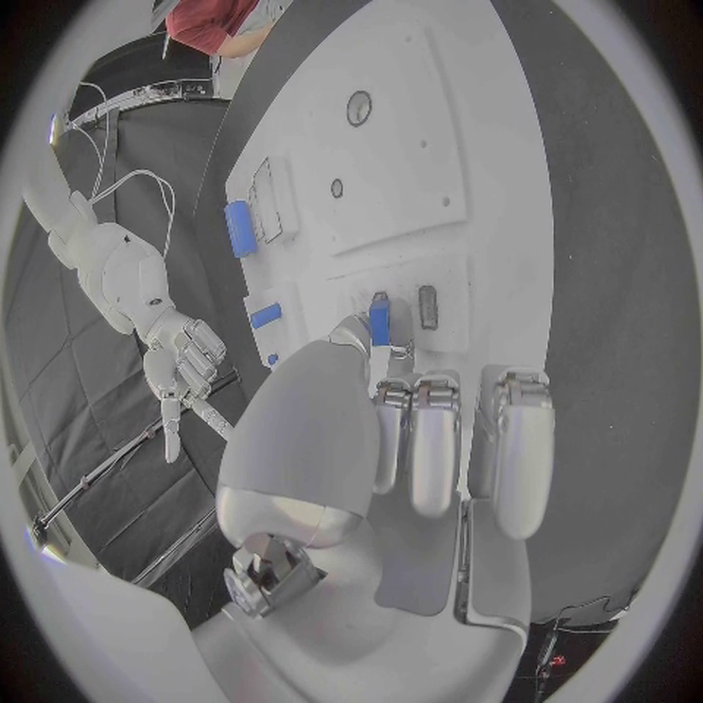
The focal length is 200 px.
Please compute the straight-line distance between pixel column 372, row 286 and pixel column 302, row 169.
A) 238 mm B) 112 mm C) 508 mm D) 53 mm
B) 112 mm
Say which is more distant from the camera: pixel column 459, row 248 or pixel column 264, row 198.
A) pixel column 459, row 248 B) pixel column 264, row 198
B) pixel column 264, row 198
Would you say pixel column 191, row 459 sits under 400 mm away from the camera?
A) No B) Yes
A) No
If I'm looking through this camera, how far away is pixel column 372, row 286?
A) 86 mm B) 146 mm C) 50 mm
B) 146 mm
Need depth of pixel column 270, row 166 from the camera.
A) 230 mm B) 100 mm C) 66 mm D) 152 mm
D) 152 mm
